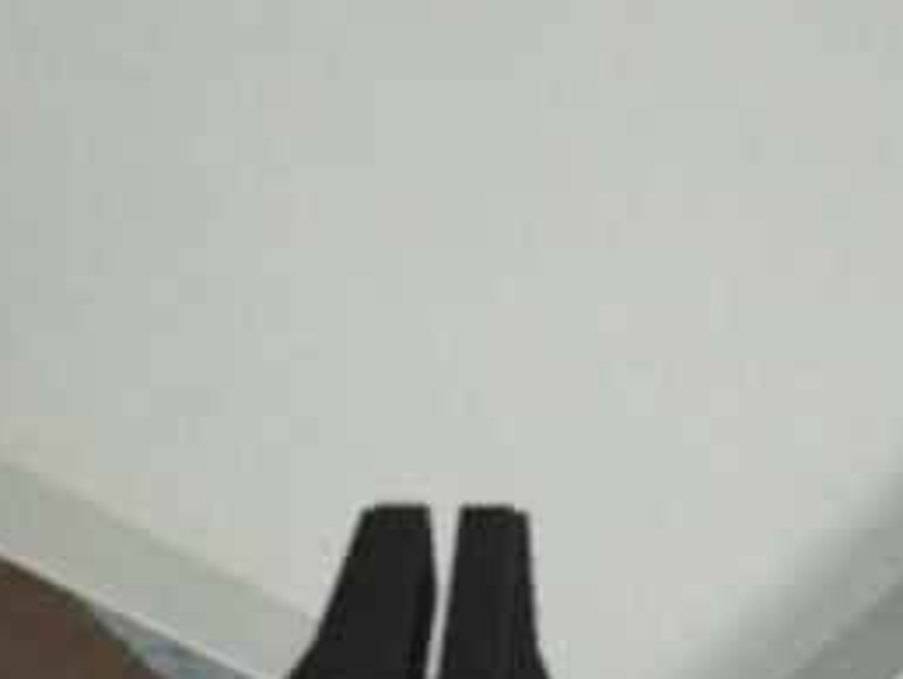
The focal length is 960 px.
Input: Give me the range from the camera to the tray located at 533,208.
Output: 22.1 cm.
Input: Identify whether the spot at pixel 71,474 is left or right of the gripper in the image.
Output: Left.
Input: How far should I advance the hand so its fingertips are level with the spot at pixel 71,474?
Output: 10.1 cm.
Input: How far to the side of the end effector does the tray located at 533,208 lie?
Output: Right 0.9 cm.
